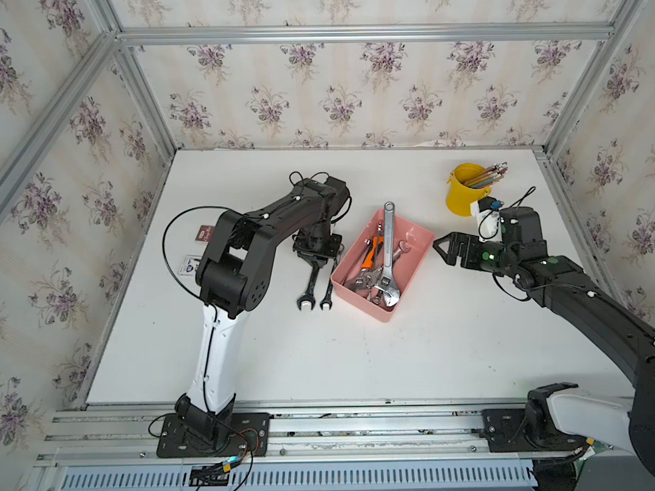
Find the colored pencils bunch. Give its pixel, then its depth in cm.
(490, 176), 96.3 cm
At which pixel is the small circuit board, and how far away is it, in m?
(214, 474), 0.722 m
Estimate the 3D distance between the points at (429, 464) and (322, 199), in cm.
51.7
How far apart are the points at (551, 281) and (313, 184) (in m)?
0.438
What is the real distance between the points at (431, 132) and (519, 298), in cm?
64.3
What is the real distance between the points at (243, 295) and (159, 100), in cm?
78.6
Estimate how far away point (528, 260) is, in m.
0.673
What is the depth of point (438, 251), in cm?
82.3
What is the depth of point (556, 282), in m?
0.587
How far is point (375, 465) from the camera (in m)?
0.727
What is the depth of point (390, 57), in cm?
105.2
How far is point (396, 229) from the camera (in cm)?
97.9
